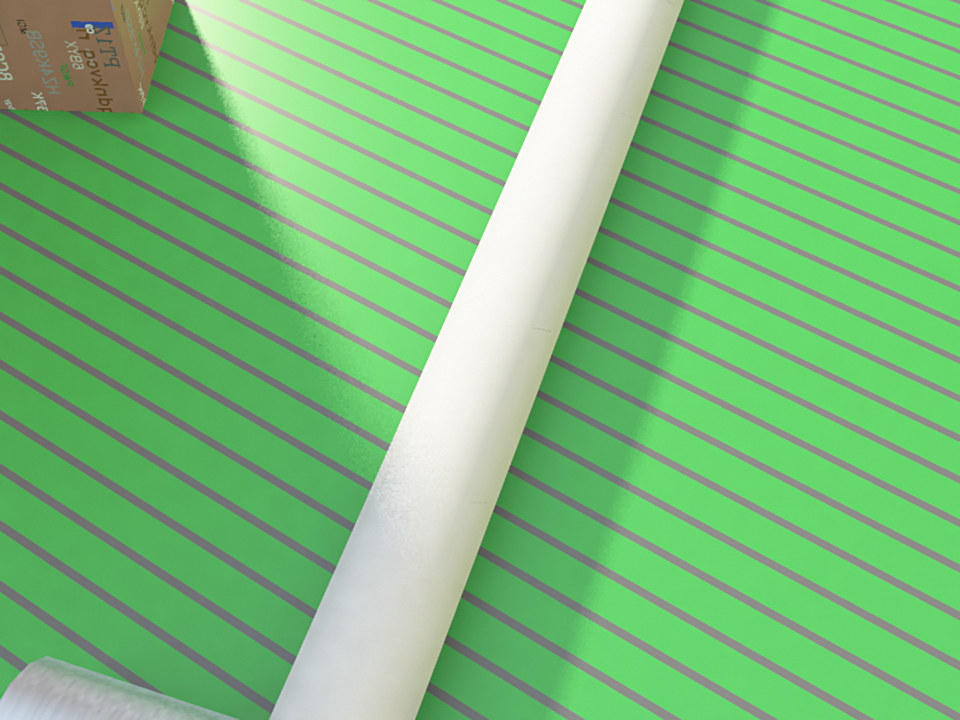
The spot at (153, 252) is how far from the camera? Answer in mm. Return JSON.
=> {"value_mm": 327}
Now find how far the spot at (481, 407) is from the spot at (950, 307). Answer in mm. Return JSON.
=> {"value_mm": 123}
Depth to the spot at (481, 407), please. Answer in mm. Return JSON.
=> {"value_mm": 269}
